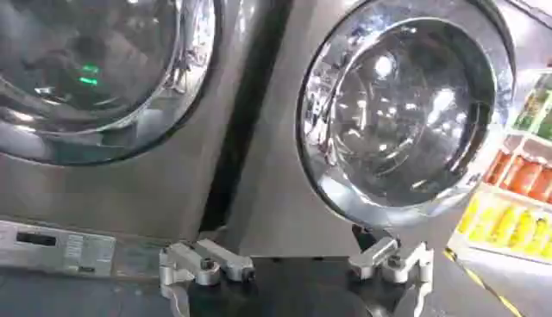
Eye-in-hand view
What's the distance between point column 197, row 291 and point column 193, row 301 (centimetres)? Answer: 0.6 cm
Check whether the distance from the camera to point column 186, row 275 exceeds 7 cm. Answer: yes
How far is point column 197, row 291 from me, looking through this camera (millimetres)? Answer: 127 mm
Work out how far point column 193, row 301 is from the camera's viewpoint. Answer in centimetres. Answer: 12.1 cm
